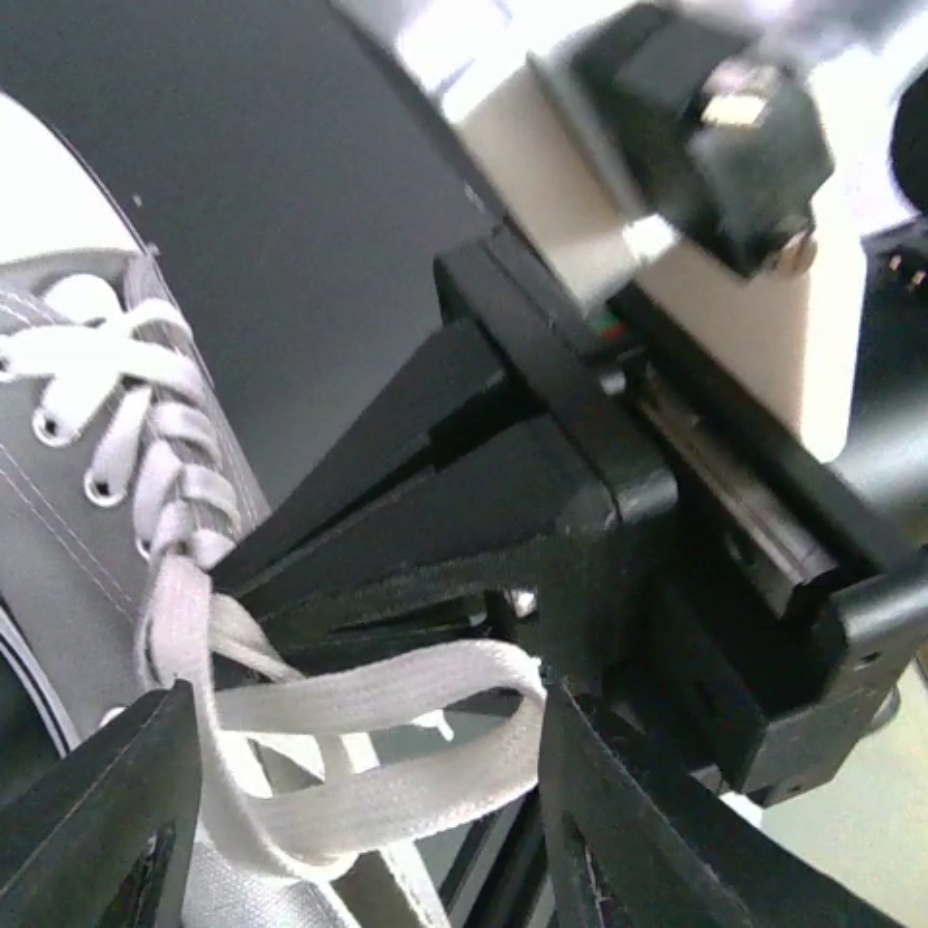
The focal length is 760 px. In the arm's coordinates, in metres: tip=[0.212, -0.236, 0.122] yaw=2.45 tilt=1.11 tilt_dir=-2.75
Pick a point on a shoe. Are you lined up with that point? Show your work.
Shoe: pixel (8, 387)
Going straight down, the gripper lands at: (239, 751)
Offset right in the picture: about -0.036 m
Offset up in the picture: about 0.069 m
Picture right, in the arm's axes = (cos(yaw), sin(yaw)) = (cos(2.45), sin(2.45)) = (-0.770, 0.638)
Picture up, in the arm's axes = (-sin(yaw), cos(yaw)) = (-0.638, -0.770)
Move = offset right * picture right + offset up * picture up = -0.036 * (-0.770, 0.638) + 0.069 * (-0.638, -0.770) = (-0.016, -0.076) m
Goal = tip + move = (0.212, -0.236) + (-0.016, -0.076) = (0.196, -0.312) m
Distance to move = sqrt((-0.016)^2 + (-0.076)^2) = 0.078 m
Lined up (within 0.02 m)? 0.078 >= 0.02, so no
